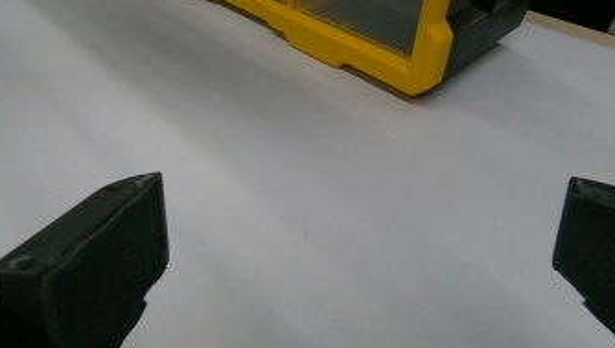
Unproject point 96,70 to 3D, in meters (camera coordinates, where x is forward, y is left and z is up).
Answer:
(0.290, 0.152, 0.075)

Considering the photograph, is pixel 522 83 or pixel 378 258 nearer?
pixel 378 258

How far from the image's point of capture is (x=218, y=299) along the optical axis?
0.546ft

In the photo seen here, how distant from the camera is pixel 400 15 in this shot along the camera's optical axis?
0.251 meters

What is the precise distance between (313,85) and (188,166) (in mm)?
109

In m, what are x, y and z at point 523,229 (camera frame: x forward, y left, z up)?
(0.194, -0.107, -0.027)

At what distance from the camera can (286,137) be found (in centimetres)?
24.1

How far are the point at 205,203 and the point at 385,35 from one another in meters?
0.163

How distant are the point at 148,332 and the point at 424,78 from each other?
20.0cm

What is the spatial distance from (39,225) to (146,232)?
0.488ft

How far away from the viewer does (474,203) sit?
206mm

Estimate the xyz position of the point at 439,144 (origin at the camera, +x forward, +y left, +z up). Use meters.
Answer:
(0.239, -0.080, 0.018)

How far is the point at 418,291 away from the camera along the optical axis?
0.559ft

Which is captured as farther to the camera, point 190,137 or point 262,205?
point 190,137

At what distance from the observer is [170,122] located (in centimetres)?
24.9

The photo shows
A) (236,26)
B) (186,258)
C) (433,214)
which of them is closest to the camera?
(186,258)

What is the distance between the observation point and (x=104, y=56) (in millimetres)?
304

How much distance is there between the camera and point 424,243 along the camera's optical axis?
0.188 meters

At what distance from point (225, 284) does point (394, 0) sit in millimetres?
196

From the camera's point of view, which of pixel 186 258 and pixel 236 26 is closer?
pixel 186 258

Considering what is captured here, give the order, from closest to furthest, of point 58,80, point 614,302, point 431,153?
point 614,302 → point 431,153 → point 58,80

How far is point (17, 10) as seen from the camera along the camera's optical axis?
0.360 m

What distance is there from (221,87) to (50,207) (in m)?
0.128
